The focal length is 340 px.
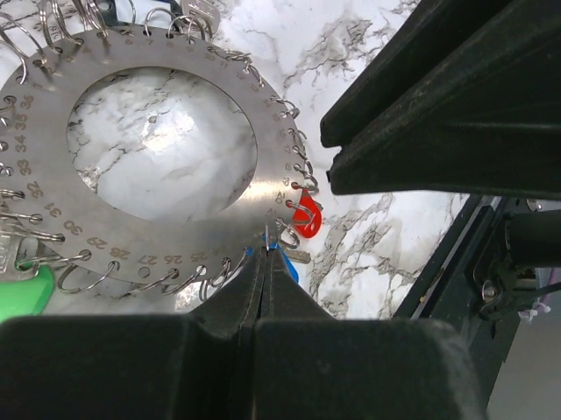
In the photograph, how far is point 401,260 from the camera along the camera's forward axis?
29.1 centimetres

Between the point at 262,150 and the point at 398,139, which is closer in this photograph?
the point at 398,139

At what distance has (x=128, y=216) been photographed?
0.142 metres

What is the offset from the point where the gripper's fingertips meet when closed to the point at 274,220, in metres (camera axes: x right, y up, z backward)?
(0.002, 0.015, -0.020)

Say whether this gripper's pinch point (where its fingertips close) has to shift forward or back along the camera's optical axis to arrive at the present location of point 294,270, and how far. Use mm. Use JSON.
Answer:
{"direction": "forward", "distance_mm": 73}

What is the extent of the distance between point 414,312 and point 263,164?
0.671 ft

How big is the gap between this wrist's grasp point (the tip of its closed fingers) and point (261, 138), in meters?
0.071

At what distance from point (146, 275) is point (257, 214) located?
5.7cm

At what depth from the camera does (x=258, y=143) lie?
0.606ft

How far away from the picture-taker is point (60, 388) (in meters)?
0.029

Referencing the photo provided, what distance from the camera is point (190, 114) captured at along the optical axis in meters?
0.197

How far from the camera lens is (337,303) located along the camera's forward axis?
0.243m

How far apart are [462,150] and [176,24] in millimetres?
179

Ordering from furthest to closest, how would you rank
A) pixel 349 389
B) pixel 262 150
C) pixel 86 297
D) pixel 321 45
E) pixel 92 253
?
1. pixel 321 45
2. pixel 262 150
3. pixel 86 297
4. pixel 92 253
5. pixel 349 389

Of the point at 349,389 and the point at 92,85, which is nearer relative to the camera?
the point at 349,389

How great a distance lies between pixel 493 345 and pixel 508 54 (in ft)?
1.226

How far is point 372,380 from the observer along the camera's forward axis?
0.030 metres

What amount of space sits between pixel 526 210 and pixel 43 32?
0.511m

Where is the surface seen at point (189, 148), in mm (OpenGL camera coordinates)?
(-53, 37, -194)

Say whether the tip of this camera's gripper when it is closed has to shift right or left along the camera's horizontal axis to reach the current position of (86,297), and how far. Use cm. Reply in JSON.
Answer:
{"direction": "left", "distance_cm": 8.3}

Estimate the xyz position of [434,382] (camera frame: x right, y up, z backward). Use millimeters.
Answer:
(13, -15, -29)

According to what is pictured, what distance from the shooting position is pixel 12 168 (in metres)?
0.133

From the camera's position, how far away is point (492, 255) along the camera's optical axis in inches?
14.49

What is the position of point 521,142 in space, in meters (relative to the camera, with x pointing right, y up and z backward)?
(0.064, 0.019, -0.090)

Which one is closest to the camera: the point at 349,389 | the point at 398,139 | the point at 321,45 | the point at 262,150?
the point at 349,389

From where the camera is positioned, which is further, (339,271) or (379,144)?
(339,271)

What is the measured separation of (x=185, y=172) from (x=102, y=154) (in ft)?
0.138
